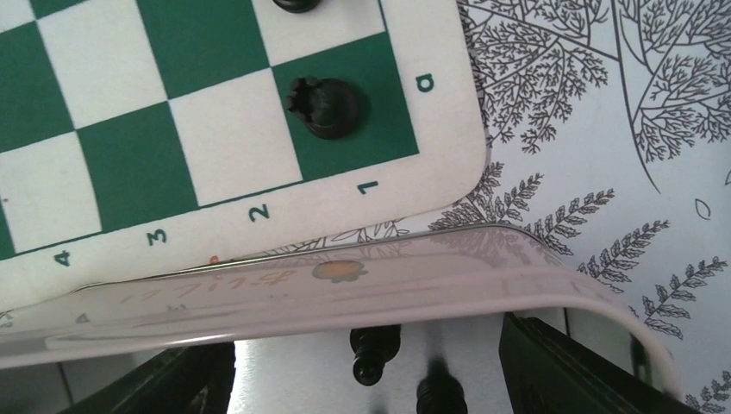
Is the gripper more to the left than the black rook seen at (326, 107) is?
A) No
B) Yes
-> A)
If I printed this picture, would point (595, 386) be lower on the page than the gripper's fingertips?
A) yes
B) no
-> A)
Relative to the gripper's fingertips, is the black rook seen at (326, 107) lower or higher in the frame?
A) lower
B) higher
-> B)
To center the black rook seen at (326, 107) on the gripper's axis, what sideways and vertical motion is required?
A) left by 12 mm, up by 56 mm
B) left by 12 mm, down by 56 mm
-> A)
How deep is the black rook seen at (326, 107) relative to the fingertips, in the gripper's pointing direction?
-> 20 mm
